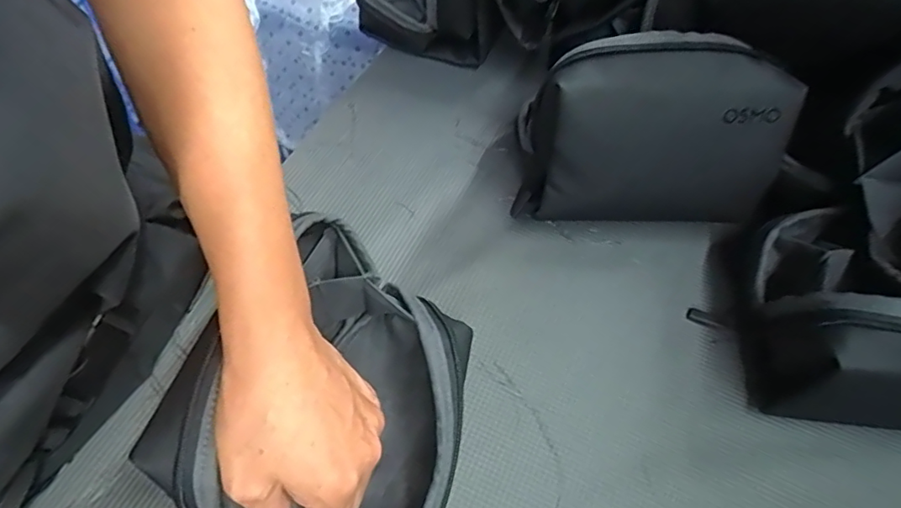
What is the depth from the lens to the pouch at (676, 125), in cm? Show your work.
Opposite edges: (518, 118), (796, 121)
Real span across the view ~ 19.1 cm
Apparent span = sqrt((796 - 518)**2 + (121 - 118)**2) = 278 px
Focal length ~ 530 px
Distance = focal length * real span / apparent span = 530 * 19.1 / 278 = 36.4 cm
